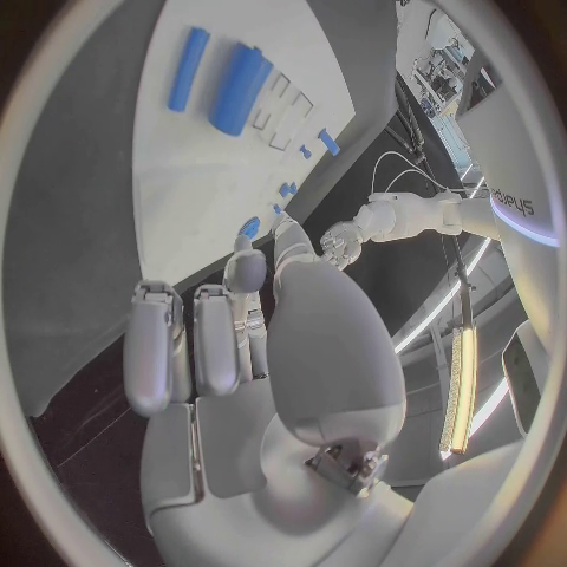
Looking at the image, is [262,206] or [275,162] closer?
[275,162]

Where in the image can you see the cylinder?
(240, 89)

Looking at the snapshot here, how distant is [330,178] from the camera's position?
55.3 cm

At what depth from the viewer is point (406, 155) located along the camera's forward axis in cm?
48.7

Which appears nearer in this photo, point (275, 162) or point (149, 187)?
point (149, 187)

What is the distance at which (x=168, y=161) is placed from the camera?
110 mm

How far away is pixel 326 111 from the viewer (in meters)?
0.200

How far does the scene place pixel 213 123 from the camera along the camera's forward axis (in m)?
0.102

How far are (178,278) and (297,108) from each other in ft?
1.006

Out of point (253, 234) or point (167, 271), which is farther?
point (253, 234)

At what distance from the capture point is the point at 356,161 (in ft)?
1.956

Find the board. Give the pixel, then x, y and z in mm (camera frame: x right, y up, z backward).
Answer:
(213, 165), at (-74, 108, -156)

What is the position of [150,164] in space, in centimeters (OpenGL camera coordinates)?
(-11.1, 8.3, -9.8)

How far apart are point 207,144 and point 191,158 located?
1.9cm

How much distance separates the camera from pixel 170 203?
0.149 m

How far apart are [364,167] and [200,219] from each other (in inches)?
28.45

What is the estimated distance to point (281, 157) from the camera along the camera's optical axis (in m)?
0.235

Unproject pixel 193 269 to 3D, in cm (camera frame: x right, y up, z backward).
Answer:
(-18.0, 2.2, -31.3)

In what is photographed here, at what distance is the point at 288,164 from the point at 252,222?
4.99 inches
